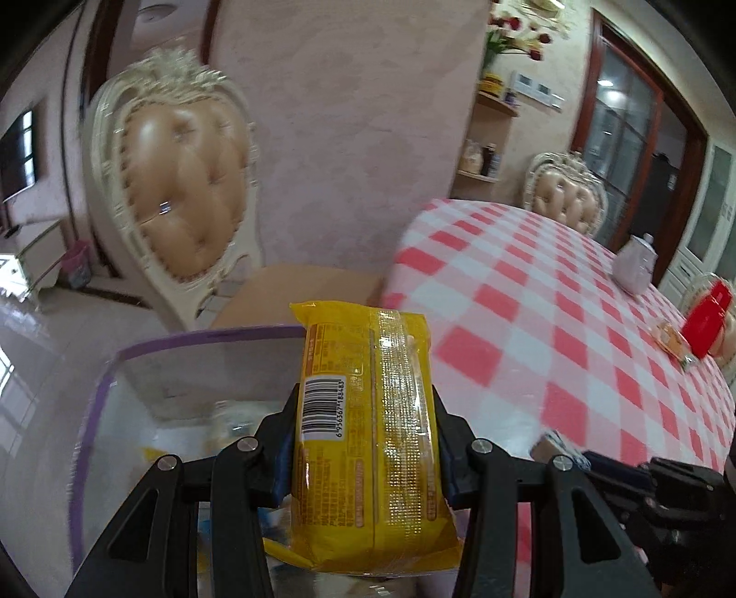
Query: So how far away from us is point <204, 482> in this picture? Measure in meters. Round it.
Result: Close to 0.06 meters.
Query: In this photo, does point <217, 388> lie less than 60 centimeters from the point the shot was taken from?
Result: Yes.
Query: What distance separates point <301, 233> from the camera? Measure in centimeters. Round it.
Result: Estimated at 110 centimeters.
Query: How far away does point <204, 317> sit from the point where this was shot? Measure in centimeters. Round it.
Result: It's about 54 centimeters away.
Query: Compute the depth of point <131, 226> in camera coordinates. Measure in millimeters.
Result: Estimated at 286 millimeters.
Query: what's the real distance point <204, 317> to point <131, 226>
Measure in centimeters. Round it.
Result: About 28 centimeters, straight-line.
